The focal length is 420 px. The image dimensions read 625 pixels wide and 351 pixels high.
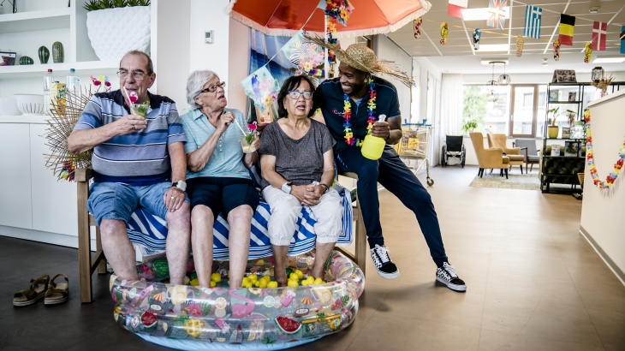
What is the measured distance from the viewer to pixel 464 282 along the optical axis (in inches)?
101

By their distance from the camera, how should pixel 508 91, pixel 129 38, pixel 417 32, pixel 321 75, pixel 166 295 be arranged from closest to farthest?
pixel 166 295, pixel 129 38, pixel 321 75, pixel 417 32, pixel 508 91

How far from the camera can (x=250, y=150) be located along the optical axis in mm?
2152

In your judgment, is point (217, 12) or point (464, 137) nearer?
point (217, 12)

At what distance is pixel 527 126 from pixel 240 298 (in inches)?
521

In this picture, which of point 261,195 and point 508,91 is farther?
point 508,91

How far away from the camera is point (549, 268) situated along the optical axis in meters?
2.93

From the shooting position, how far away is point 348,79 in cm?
249

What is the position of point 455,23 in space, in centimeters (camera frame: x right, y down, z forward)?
(219, -234, 650)

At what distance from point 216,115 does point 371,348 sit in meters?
1.44

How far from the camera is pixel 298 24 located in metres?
3.07

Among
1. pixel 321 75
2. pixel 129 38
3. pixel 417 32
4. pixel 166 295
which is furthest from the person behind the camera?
pixel 417 32

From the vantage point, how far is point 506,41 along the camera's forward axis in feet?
25.5

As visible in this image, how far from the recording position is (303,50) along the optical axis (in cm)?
311

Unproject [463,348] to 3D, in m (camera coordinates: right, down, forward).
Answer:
(0.63, 0.71, 1.75)

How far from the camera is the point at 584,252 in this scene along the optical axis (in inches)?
132

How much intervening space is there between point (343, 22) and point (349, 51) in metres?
0.42

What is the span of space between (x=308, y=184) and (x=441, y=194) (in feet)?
15.2

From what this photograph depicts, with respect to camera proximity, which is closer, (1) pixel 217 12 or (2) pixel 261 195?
(2) pixel 261 195

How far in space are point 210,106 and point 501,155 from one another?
8576 millimetres

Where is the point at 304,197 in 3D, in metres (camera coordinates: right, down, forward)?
(-0.04, 0.11, 2.21)

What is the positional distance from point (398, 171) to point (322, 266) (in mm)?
767

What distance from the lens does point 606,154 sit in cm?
336
